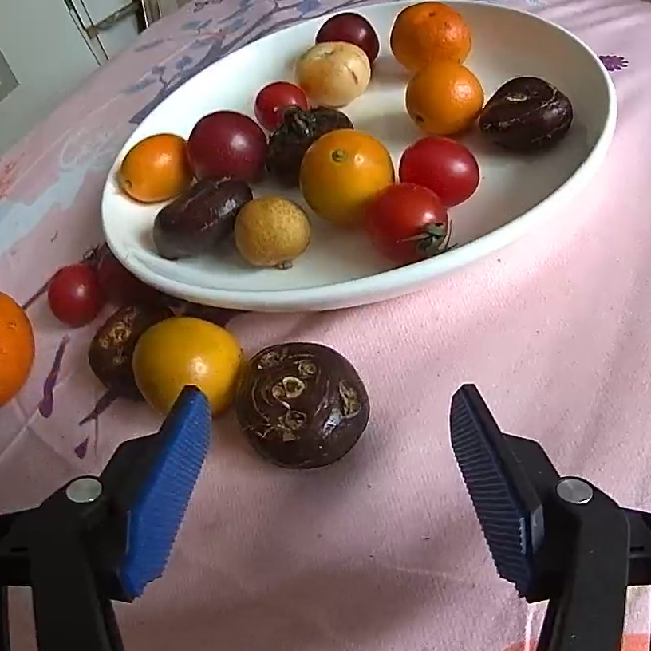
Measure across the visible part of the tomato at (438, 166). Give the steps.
True size ≈ 3.1 cm
Edge pixels: (406, 149), (477, 187)
Size in the image = √((477 − 406)² + (187 − 149)²) = 81 px
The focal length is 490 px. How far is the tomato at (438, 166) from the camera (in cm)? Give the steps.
Distance = focal length × true size ÷ size in the image = 490 × 3.1 ÷ 81 = 18.8 cm
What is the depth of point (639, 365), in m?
0.132
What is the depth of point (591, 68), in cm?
19.5
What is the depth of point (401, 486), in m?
0.132
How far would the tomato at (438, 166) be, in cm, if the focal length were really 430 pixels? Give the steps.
Distance = focal length × true size ÷ size in the image = 430 × 3.1 ÷ 81 = 16.5 cm
